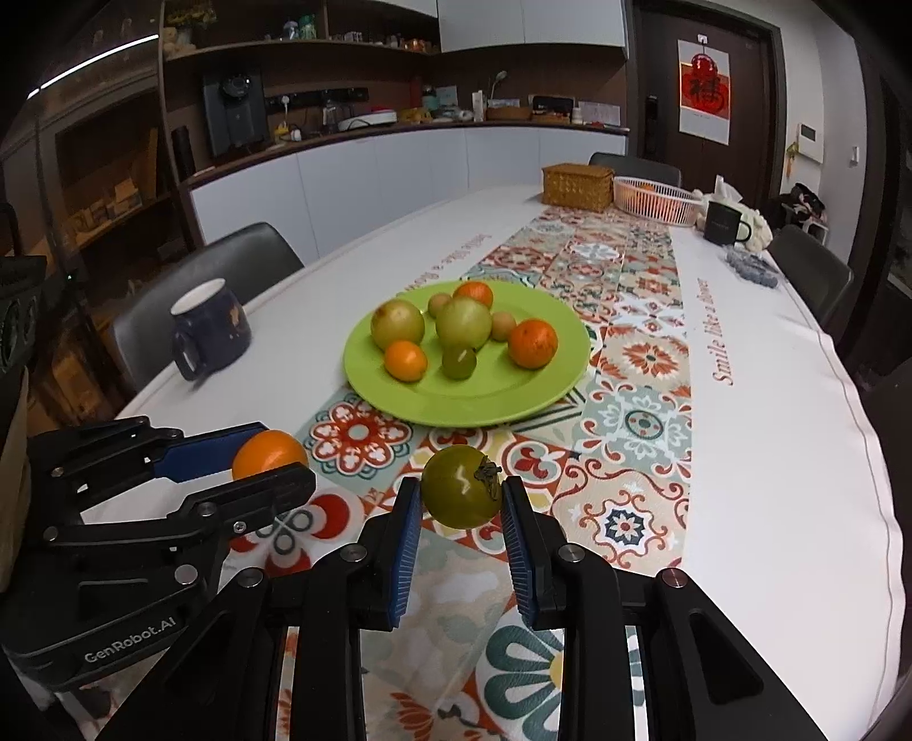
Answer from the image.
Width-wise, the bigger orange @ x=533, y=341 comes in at 42 mm.
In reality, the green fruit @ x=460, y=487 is 27 mm wide.
